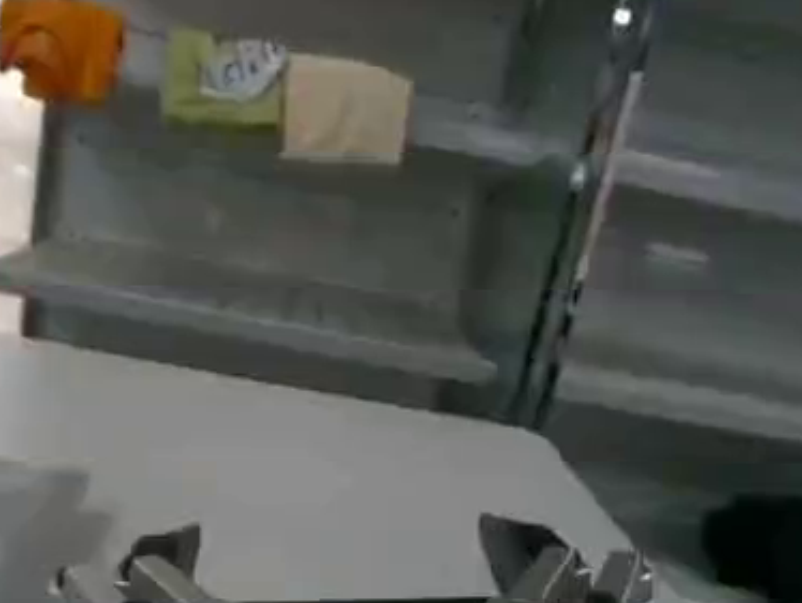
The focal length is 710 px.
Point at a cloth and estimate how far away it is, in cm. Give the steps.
Location: (346, 97)
Edges: (286, 106), (405, 116)
Size in pixels = √((405 − 286)² + (116 − 106)²) = 119 px
Physical size ≈ 18.3 cm
Distance from the camera = focal length × physical size ÷ size in pixels = 710 × 18.3 ÷ 119 = 109.2 cm
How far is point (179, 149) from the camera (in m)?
1.457
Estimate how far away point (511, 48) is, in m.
1.413
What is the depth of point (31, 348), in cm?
63.1
